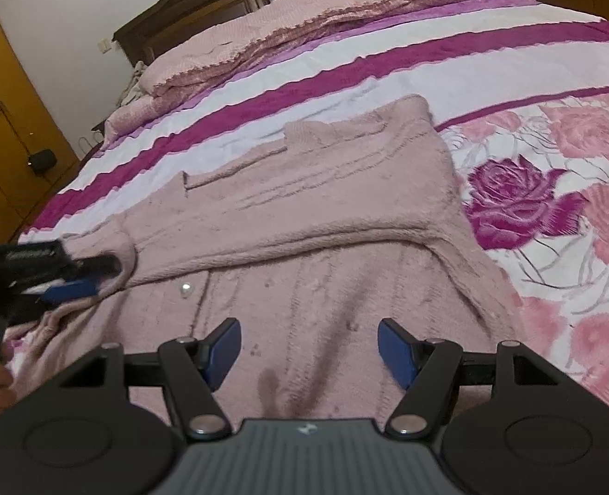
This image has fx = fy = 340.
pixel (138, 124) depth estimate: 42.7 in
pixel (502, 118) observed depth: 10.4 in
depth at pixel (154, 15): 65.0 in
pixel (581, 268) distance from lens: 5.5 in
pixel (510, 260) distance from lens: 6.5 in
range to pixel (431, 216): 7.7 in
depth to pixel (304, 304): 8.0 in
